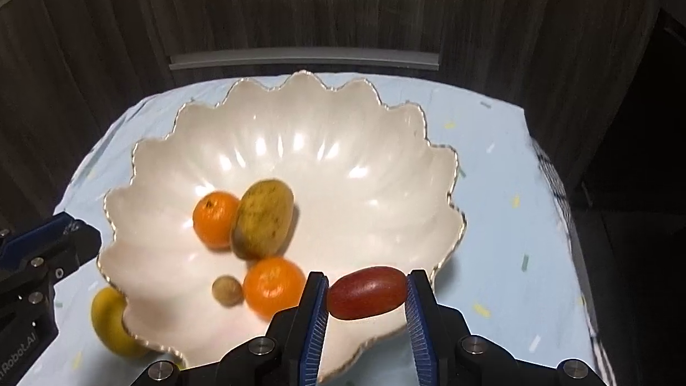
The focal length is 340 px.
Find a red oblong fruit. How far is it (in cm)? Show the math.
Location: (371, 290)
Edges: (362, 269), (371, 316)
Apparent span = sqrt((371 - 362)^2 + (316 - 269)^2) = 48 px
Actual span: about 1.7 cm
Distance = focal length * actual span / apparent span = 340 * 1.7 / 48 = 12.0 cm
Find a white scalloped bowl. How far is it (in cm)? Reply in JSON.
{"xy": [371, 186], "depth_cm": 30.5}
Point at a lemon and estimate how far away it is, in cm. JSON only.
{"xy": [106, 311], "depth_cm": 18.1}
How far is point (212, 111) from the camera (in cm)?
31.1
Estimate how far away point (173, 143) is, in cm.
28.8
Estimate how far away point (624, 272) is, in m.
0.685
